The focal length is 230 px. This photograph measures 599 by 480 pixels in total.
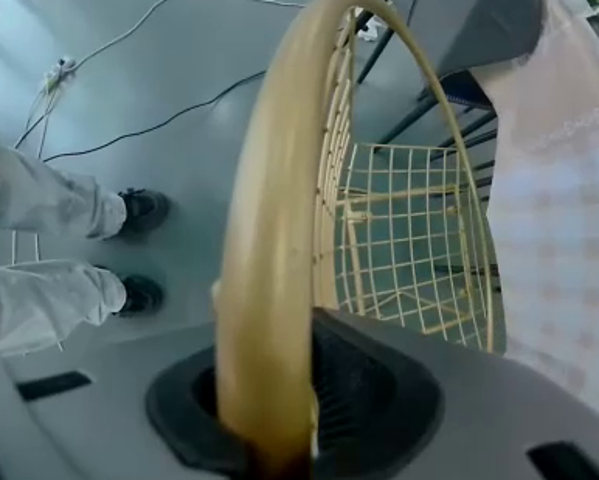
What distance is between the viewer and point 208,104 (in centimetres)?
72.9

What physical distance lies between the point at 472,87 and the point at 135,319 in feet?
4.049

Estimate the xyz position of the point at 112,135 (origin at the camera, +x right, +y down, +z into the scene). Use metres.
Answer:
(-0.687, -0.347, 0.663)

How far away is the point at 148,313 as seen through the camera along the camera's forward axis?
27.51 inches

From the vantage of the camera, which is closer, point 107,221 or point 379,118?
point 107,221

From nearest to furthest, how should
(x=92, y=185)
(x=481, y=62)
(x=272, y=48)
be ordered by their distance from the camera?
(x=481, y=62) → (x=92, y=185) → (x=272, y=48)

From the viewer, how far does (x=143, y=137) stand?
687 millimetres

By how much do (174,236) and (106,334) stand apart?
0.430 metres

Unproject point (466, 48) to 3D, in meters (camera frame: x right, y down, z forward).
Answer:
(0.293, -0.318, 0.264)

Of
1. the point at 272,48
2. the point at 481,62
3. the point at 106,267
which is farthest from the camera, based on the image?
the point at 272,48

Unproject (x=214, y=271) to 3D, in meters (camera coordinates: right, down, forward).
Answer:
(-0.271, 0.104, 0.739)

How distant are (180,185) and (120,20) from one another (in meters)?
0.930

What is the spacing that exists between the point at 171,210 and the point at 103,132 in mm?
419

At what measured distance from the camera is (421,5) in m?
0.309

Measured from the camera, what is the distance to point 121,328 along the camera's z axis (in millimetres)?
678

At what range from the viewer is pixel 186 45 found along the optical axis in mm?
705

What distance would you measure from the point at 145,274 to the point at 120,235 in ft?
0.504

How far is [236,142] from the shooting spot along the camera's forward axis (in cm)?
74.9

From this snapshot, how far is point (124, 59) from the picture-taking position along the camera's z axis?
65.5cm

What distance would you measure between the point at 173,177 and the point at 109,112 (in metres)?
0.395

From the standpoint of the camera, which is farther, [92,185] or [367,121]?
[367,121]

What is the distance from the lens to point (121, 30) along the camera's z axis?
63.9cm

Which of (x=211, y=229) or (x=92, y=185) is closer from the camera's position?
(x=92, y=185)
